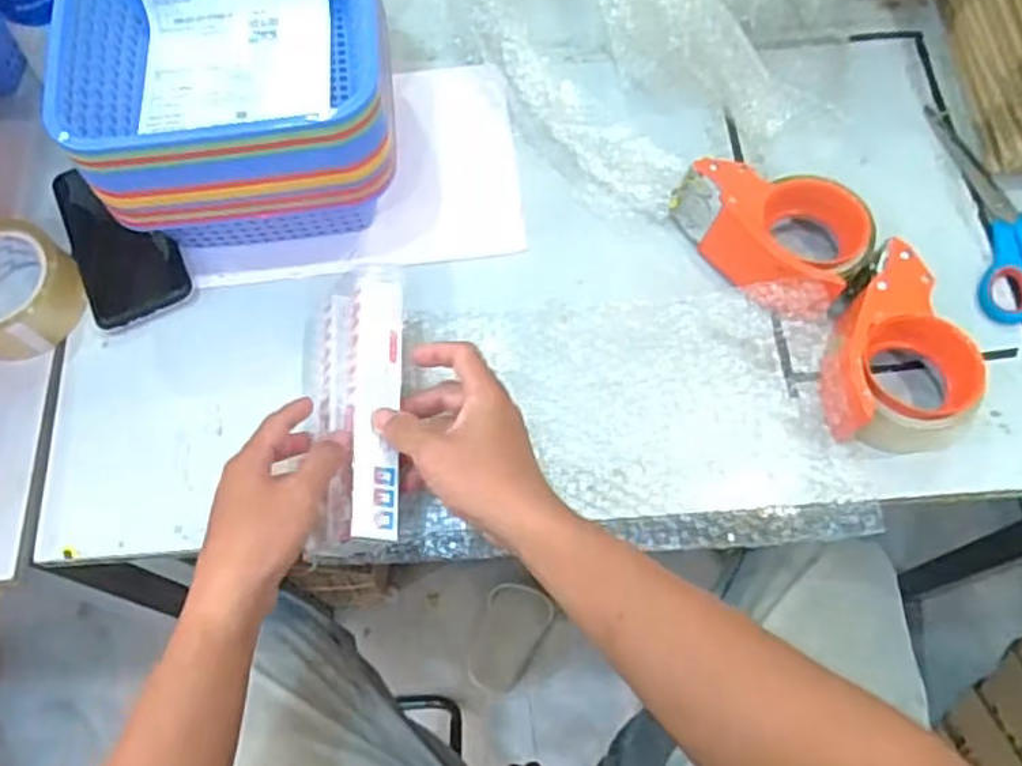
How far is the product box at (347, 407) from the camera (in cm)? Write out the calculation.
Endpoints: (355, 271), (355, 539)
Actual span ≈ 18.5 cm
Apparent span = 539 - 271 = 268 px
Focal length ≈ 830 px
Distance = focal length * actual span / apparent span = 830 * 18.5 / 268 = 57.3 cm
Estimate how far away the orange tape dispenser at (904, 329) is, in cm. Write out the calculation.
Endpoints: (900, 238), (900, 453)
Actual span ≈ 15.4 cm
Apparent span = 453 - 238 = 215 px
Distance = focal length * actual span / apparent span = 830 * 15.4 / 215 = 59.5 cm
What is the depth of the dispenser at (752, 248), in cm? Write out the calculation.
Endpoints: (686, 171), (854, 274)
Actual span ≈ 15.3 cm
Apparent span = sqrt((854 - 686)^2 + (274 - 171)^2) = 197 px
Distance = focal length * actual span / apparent span = 830 * 15.3 / 197 = 64.5 cm
